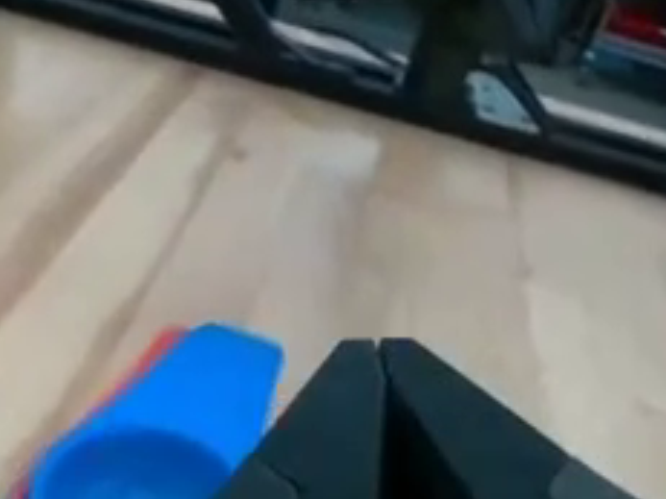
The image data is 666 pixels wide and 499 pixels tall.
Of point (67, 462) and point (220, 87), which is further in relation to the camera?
point (220, 87)

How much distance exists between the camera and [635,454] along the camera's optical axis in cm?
41.2

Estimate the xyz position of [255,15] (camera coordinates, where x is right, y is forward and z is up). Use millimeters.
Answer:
(-59, 698, 176)

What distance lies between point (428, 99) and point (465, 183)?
104 millimetres

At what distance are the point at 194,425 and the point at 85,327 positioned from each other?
16.0 cm

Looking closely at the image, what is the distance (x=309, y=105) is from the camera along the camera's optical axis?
69.0 centimetres

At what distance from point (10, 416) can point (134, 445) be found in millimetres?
118

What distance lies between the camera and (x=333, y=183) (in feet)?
1.90

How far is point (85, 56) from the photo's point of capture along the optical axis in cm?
66.2

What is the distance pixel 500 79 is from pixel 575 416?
375mm

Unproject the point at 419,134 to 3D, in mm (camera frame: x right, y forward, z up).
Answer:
(63, 693, 86)

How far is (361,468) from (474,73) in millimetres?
697

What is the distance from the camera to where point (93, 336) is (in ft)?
1.25

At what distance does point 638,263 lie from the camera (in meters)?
0.59

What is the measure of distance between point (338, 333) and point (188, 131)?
0.705ft

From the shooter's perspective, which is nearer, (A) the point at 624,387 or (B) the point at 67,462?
(B) the point at 67,462

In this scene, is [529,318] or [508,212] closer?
[529,318]

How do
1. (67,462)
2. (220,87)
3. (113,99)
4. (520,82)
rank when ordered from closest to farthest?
(67,462), (113,99), (220,87), (520,82)

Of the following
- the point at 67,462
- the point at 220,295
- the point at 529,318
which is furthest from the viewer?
the point at 529,318

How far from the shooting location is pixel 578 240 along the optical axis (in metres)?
0.60

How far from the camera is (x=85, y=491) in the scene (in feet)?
0.71

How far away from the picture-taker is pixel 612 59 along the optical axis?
403.0 cm

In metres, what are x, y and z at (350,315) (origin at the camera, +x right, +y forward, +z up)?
(0.008, 0.449, -0.031)
